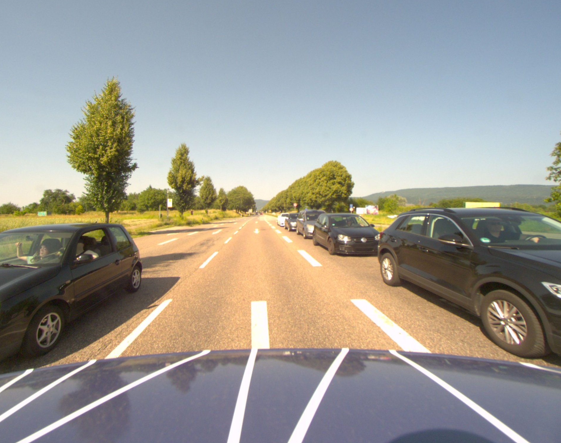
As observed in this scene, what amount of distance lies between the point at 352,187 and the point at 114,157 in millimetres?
71953

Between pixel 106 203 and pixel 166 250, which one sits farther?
pixel 106 203

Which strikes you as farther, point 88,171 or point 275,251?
point 88,171

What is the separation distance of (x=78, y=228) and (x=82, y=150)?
1019 centimetres

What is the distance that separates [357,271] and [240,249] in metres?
5.68

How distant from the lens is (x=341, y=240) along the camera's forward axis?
9.23 metres

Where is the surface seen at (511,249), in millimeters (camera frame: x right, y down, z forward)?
(3529, 429, 4520)

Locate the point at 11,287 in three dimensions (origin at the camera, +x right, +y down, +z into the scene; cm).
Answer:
(-302, 74, 276)

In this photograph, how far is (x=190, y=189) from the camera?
36305 mm

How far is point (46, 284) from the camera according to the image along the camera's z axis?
299 centimetres

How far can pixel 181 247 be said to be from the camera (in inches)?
499

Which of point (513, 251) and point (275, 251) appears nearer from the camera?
point (513, 251)

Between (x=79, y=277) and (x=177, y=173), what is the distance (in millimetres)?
36343

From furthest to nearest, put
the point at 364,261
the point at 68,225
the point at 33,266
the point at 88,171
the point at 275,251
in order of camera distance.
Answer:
1. the point at 68,225
2. the point at 88,171
3. the point at 275,251
4. the point at 364,261
5. the point at 33,266

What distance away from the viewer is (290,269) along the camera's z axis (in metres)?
7.87

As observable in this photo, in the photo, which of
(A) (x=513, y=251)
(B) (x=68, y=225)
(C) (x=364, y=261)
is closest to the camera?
(A) (x=513, y=251)

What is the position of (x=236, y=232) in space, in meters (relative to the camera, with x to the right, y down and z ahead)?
(-3.61, 0.89, 21.32)

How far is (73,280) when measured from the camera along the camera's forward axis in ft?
11.0

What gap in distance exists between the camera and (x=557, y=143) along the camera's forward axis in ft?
91.7

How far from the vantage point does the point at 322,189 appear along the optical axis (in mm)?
78215

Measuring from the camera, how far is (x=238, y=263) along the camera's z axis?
8697 millimetres

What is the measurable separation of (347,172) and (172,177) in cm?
5514

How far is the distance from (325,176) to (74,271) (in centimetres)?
7770
